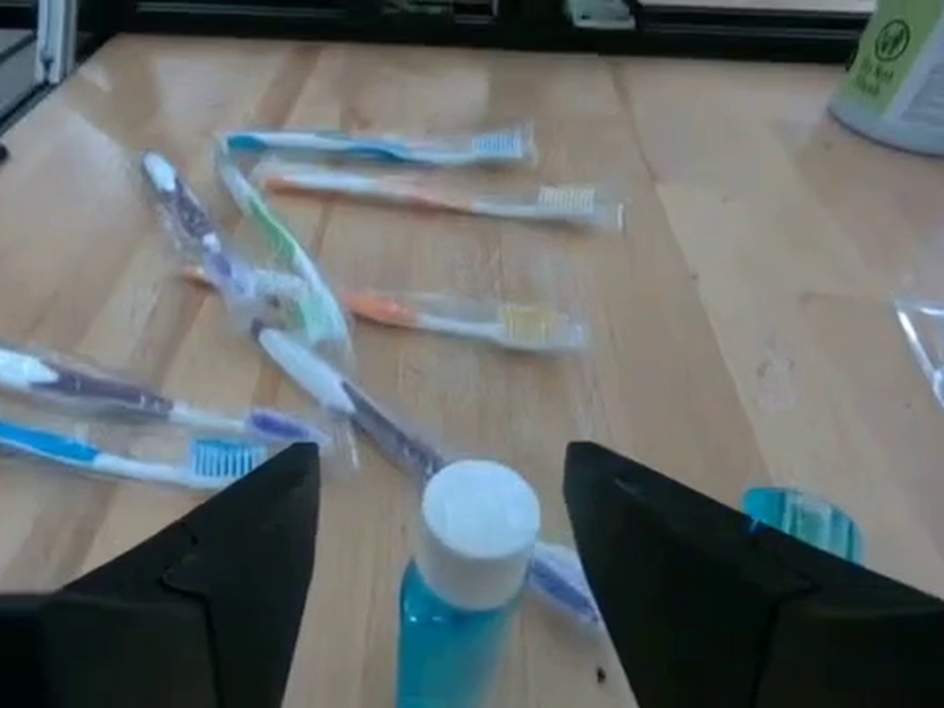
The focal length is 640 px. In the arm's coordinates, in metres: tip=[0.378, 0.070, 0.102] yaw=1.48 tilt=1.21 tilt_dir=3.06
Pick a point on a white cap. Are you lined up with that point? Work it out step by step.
White cap: pixel (480, 516)
Spot straight below the gripper: (437, 512)
Error right in the picture ~ 0.008 m
Error up in the picture ~ 0.000 m
Picture right, in the arm's axes = (cos(yaw), sin(yaw)) = (cos(1.48), sin(1.48)) = (0.091, 0.996)
Picture up, in the arm's axes = (-sin(yaw), cos(yaw)) = (-0.996, 0.091)
Move = error right * picture right + error up * picture up = 0.008 * (0.091, 0.996) + 0.000 * (-0.996, 0.091) = (0.001, 0.008) m
Target = tip + move = (0.378, 0.070) + (0.001, 0.008) = (0.379, 0.078) m
Length of the move = sqrt(0.001**2 + 0.008**2) = 0.008 m
Lined up (within 0.02 m)? 0.008 < 0.02, so yes
